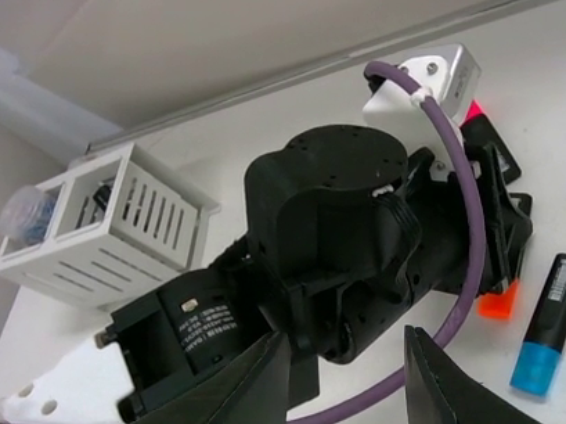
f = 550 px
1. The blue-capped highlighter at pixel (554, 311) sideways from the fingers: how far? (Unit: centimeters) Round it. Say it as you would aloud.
Right fourteen centimetres.
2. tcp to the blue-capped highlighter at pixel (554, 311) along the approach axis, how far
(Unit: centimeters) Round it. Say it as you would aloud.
Fourteen centimetres.
